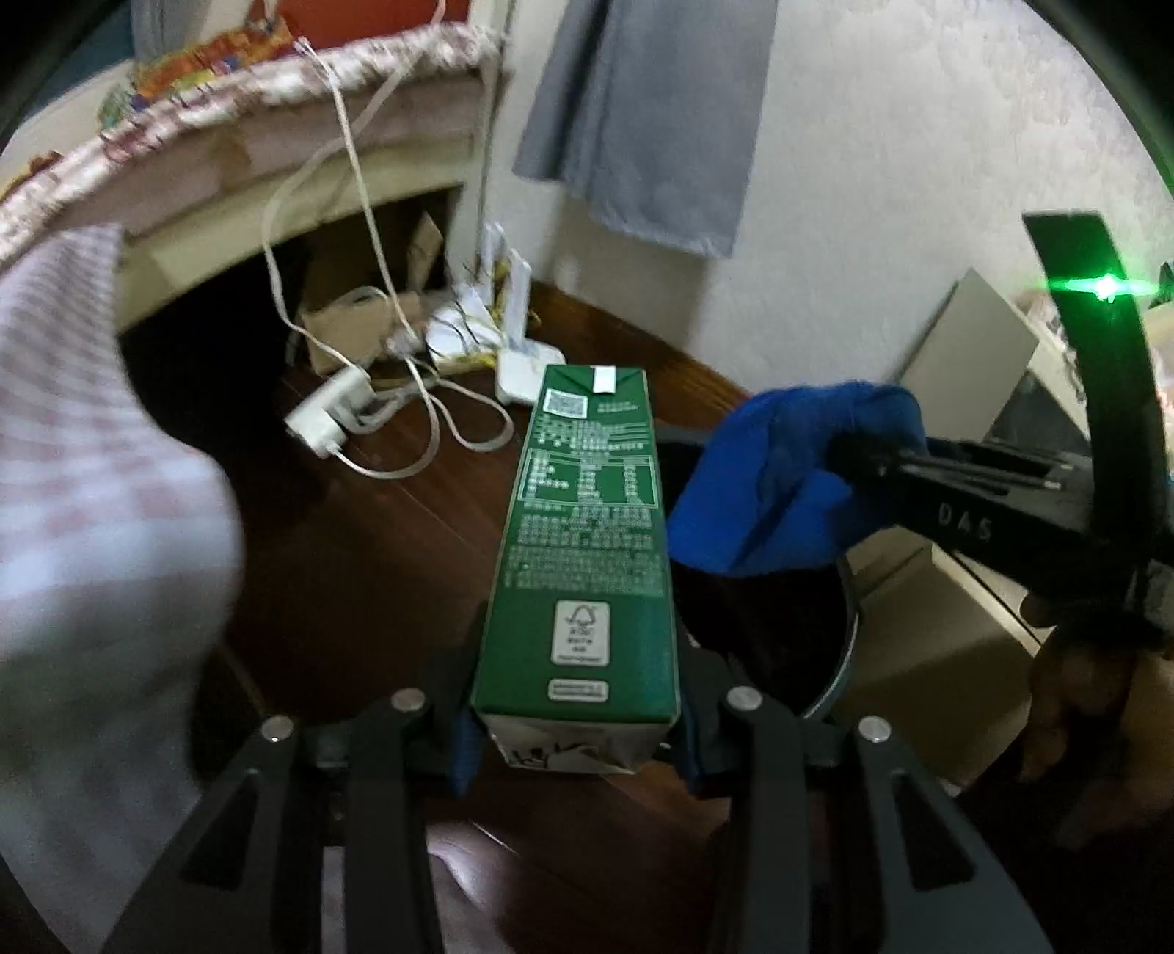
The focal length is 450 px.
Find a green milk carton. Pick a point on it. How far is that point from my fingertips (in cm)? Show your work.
Where the fingertips would meet: at (572, 617), depth ≈ 13.1 cm
Green milk carton: at (588, 543), depth ≈ 10.4 cm
Ahead = object depth − fingertip depth = 10.4 − 13.1 = -2.7 cm
Right of the fingertips ≈ 0.4 cm
Down from the fingertips ≈ -2.5 cm
Total distance = √(ahead² + right² + down²) = √((-2.7)² + 0.4² + (-2.5)²) = 3.7 cm
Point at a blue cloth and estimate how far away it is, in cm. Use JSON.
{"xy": [786, 484], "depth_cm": 19.6}
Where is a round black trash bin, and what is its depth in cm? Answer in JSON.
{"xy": [841, 660], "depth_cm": 24.2}
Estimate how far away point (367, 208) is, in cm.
44.2
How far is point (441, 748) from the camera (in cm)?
6.8
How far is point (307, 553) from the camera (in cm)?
48.1
